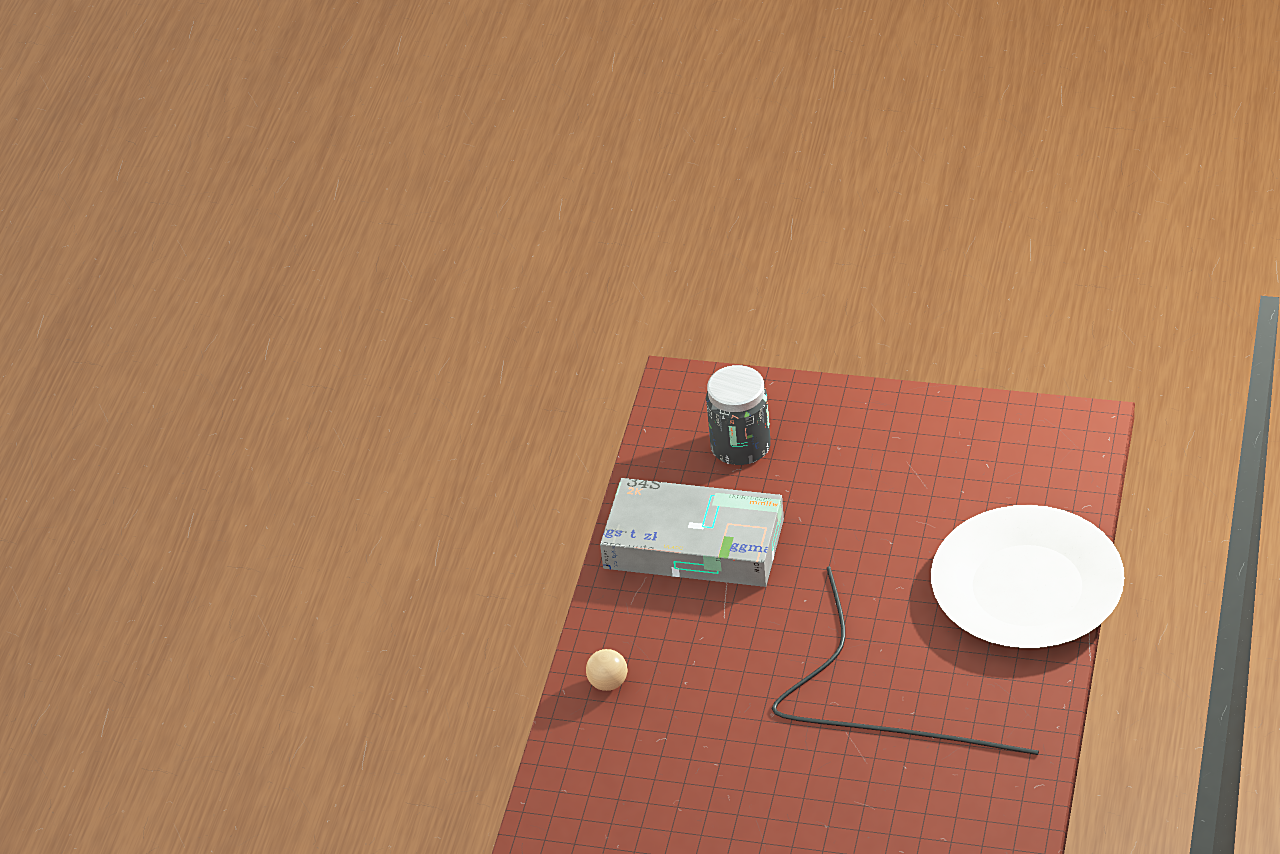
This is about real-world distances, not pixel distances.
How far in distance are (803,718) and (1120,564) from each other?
38.0cm

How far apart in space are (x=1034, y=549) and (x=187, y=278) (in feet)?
6.882

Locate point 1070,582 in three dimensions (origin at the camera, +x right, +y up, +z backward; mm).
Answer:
(451, -163, -3308)

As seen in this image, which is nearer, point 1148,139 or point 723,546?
point 723,546

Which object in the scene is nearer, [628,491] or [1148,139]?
[628,491]

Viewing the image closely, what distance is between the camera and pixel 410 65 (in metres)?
5.404

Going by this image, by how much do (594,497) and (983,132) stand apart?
998mm

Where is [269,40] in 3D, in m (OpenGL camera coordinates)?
(-0.644, 0.672, -5.486)

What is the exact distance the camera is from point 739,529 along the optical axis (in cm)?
335.2

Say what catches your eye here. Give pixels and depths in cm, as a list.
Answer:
- box (692, 532): 335.5 cm
- plate (1027, 576): 331.9 cm

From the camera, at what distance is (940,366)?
4779mm

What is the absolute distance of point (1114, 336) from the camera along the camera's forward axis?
4794 millimetres

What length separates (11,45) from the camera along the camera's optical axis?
5.538 metres

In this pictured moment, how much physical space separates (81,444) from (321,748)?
2.453 feet

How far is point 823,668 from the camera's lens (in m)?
3.254

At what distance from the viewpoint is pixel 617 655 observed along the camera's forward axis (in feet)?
10.643

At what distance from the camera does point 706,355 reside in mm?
4839

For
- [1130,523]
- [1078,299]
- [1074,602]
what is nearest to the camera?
[1074,602]
